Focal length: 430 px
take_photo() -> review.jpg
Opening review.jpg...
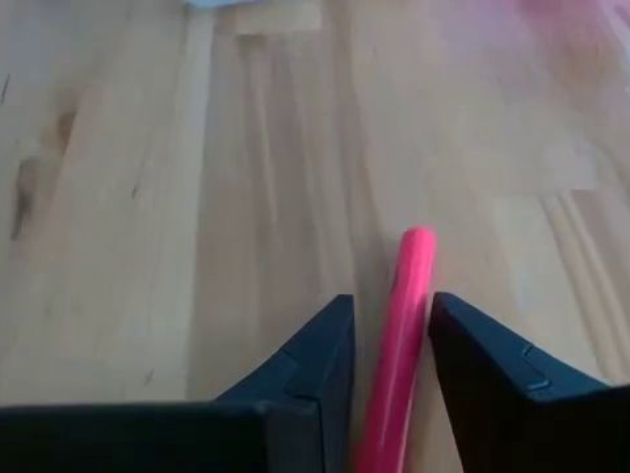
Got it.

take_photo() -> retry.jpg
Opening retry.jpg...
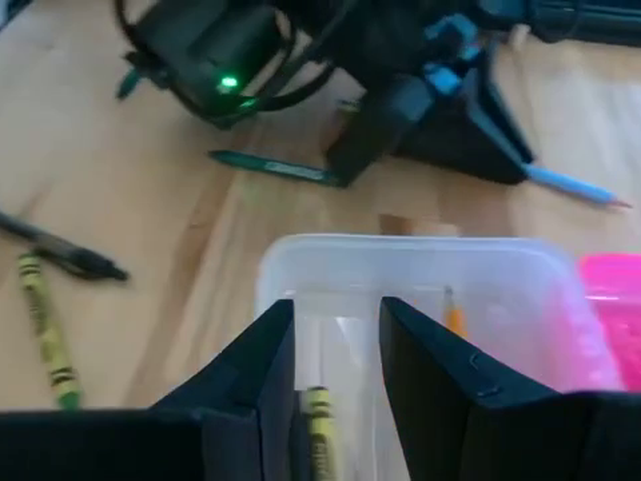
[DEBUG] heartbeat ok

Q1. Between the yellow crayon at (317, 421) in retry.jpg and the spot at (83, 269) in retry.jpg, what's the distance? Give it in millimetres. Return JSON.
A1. {"value_mm": 133}

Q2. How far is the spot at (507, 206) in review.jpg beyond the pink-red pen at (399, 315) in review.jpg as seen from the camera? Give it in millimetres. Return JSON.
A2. {"value_mm": 23}

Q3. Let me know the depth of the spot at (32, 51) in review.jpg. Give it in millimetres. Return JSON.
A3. {"value_mm": 170}

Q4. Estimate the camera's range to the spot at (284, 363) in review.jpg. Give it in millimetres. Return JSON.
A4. {"value_mm": 70}

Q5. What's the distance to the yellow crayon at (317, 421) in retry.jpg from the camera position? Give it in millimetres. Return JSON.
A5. {"value_mm": 172}

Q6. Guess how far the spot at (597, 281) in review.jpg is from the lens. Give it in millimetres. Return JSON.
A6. {"value_mm": 113}

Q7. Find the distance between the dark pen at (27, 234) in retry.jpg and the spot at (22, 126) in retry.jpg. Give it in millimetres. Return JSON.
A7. {"value_mm": 97}

